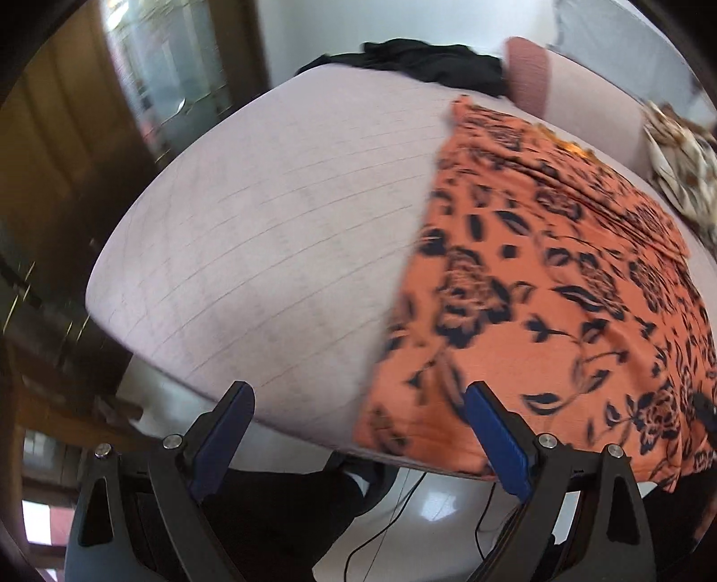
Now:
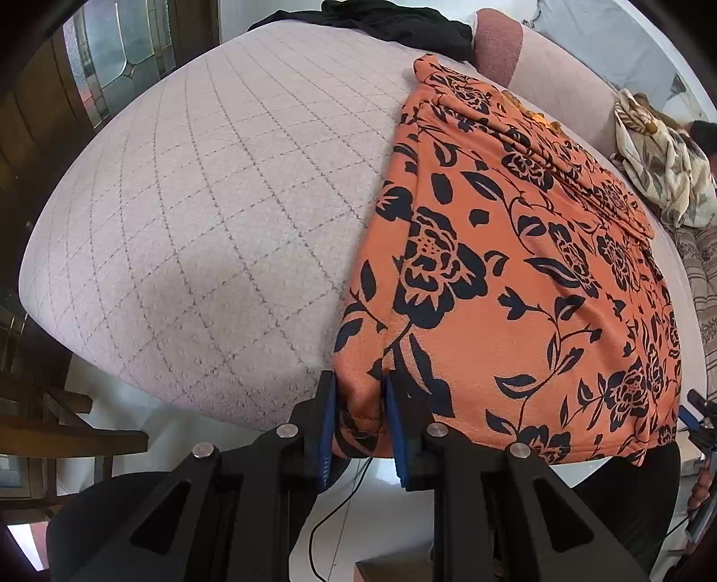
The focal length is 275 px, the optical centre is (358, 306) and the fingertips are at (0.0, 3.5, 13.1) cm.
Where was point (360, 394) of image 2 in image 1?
[400, 401]
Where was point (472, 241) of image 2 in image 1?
[501, 274]
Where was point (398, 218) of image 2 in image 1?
[436, 256]
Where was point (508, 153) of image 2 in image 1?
[538, 188]
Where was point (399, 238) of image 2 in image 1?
[436, 273]
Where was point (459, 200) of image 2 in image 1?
[490, 237]
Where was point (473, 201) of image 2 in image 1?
[503, 237]
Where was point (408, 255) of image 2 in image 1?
[443, 287]
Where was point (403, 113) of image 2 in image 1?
[441, 158]
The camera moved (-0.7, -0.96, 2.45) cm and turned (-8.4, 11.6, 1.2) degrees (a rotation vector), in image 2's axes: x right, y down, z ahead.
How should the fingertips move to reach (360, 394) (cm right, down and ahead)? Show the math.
Same point in image 1: (400, 401)
Lens distortion: small
With the camera's turn undone = (400, 401) rotated by (8.4, -11.6, -1.2) degrees = (345, 357)
Parallax in y = 357 - 394 = -37 px
Pixels from centre = 357 - 306 = 51 px
Depth = (focal length * move down - pixels from centre * move ahead) / parallax = (275 * (-0.96) - 51 * 2.45) / (-37) = (-264 - 124.95) / (-37) = -388.95 / (-37) = 10.5 cm
Right of the camera = (x - centre x) * depth / focal length = (360 - 358) * 10.5 / 275 = 0.1 cm
Down from the camera = (y - centre y) * depth / focal length = (394 - 306) * 10.5 / 275 = 3.4 cm
From the fingertips = (right, down, depth) - fingertips = (0.1, 3.4, 10.5) - (0.0, 3.5, 13.1) = (0.1, -0.1, -2.6) cm
Would the fingertips close on that exact spot? yes
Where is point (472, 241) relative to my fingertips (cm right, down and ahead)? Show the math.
Same point in image 1: (501, 274)
Lens distortion: too large to triangulate
Depth ~ 15.0 cm
Right of the camera ~ 6.7 cm
Down from the camera ~ -3.8 cm
From the fingertips = (right, down, depth) - fingertips = (6.7, -3.8, 15.0) - (0.0, 3.5, 13.1) = (6.7, -7.3, 1.9) cm
Would the fingertips close on that exact spot? no
